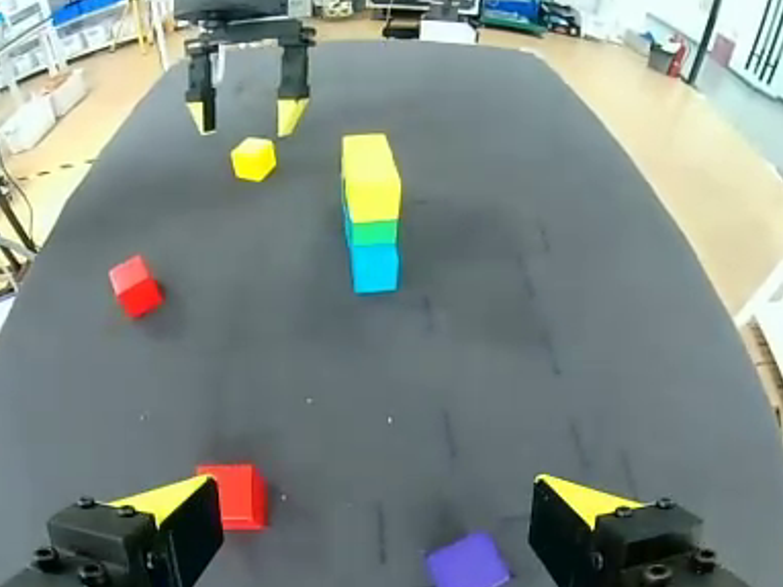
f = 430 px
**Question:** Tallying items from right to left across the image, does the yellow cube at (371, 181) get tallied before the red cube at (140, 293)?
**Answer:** yes

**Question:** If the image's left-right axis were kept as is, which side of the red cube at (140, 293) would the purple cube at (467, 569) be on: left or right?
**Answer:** right

